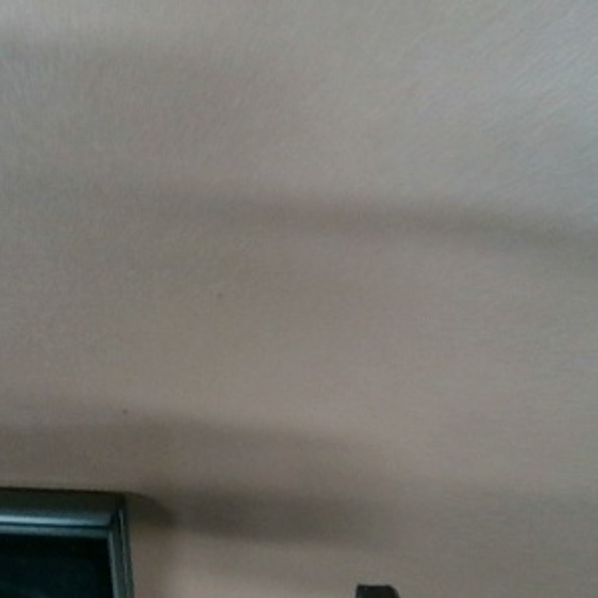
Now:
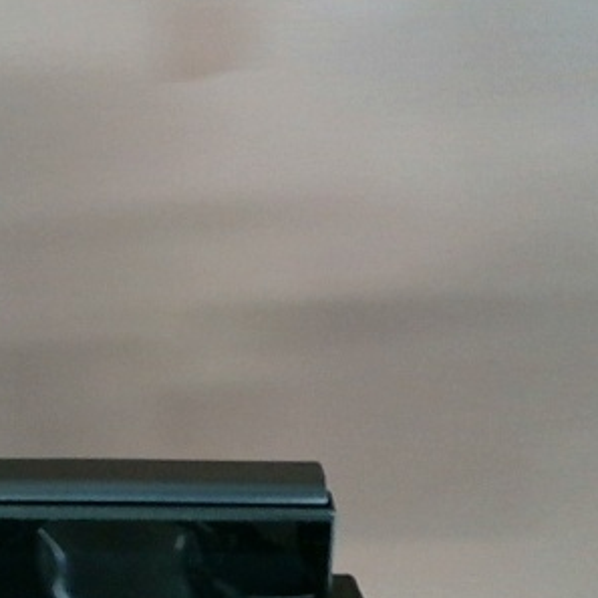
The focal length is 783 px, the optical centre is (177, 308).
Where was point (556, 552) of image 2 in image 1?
out of view
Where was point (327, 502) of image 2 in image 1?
moved
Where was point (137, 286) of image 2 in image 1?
out of view
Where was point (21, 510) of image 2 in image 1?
moved
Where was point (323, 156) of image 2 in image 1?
out of view
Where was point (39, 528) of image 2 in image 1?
moved
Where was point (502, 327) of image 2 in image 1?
out of view
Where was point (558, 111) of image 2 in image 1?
out of view
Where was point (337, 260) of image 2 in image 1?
out of view
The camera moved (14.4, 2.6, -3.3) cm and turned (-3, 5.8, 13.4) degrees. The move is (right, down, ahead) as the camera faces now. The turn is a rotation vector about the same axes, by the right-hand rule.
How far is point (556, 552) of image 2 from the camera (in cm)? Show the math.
Same point in image 1: out of view, so can't triangulate
Estimated depth ≈ 26.3 cm
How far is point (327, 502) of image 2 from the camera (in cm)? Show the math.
Same point in image 1: it moved, so can't triangulate
Estimated depth ≈ 13.0 cm
